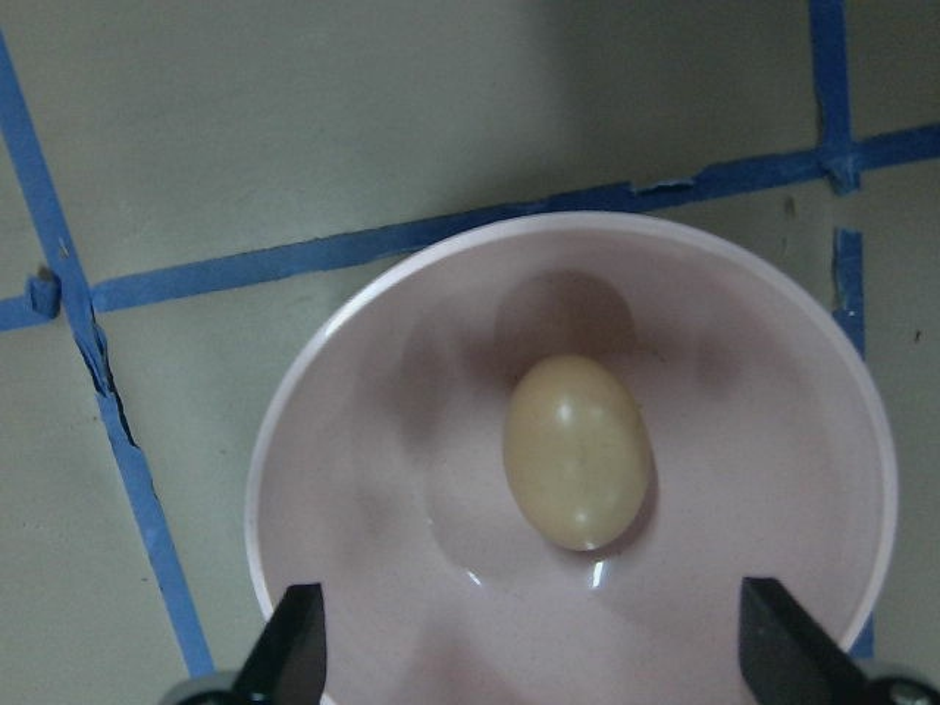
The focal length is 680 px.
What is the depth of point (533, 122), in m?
0.20
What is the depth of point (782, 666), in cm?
12.5
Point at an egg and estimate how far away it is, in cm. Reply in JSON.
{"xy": [576, 441], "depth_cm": 18.5}
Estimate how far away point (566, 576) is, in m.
0.23
